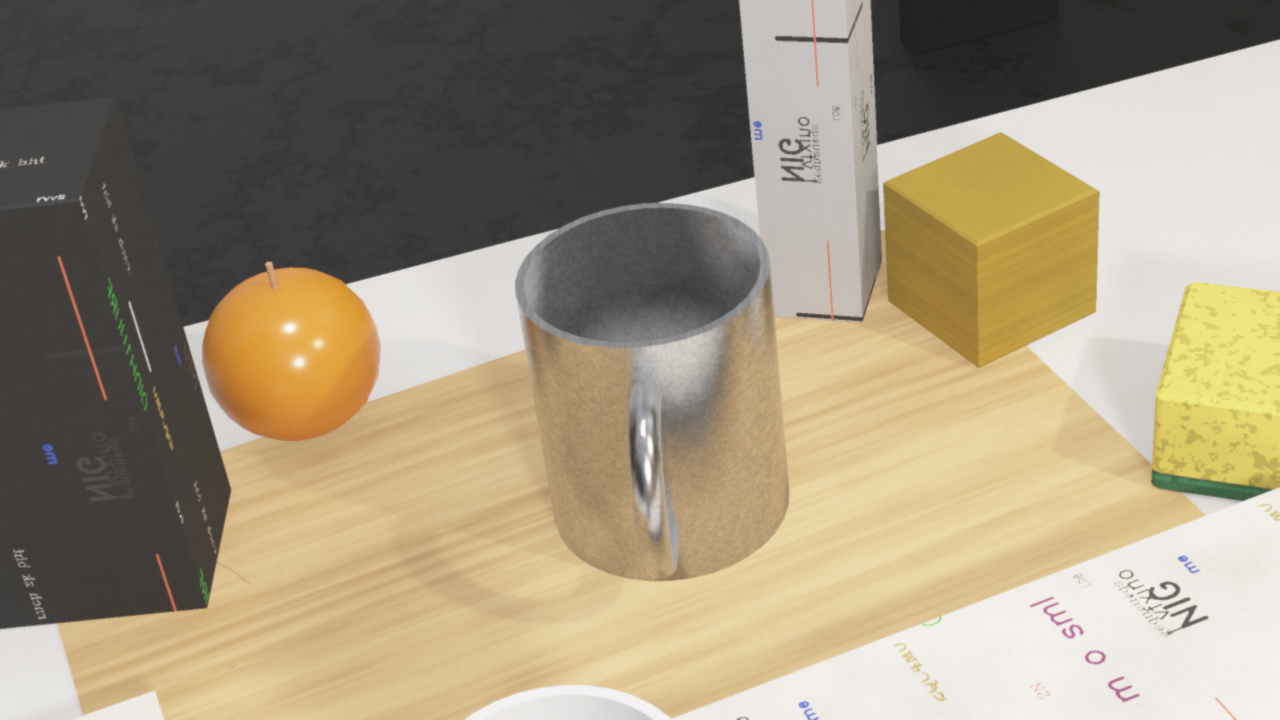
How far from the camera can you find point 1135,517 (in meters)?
0.679

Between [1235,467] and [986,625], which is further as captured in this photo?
[1235,467]

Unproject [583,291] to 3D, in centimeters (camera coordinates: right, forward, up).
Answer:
(-1.9, 69.6, 2.3)

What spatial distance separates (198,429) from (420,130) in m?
1.553

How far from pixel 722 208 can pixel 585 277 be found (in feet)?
0.589

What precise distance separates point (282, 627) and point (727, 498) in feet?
0.505

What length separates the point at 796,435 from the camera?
732mm

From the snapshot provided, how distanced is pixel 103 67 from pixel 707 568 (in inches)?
75.71

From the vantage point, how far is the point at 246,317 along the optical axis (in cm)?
72.9

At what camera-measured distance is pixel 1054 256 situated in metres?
0.743

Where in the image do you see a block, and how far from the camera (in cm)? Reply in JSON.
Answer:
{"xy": [991, 247], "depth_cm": 72.3}

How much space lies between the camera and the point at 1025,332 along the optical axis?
2.476 ft

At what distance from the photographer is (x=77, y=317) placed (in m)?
0.619

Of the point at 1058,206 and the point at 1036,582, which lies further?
the point at 1058,206

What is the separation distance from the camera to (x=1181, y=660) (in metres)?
0.596

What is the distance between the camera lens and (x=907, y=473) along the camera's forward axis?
27.92 inches

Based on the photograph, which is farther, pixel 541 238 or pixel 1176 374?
pixel 541 238

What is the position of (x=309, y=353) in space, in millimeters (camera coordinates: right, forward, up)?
(-117, 724, 2)
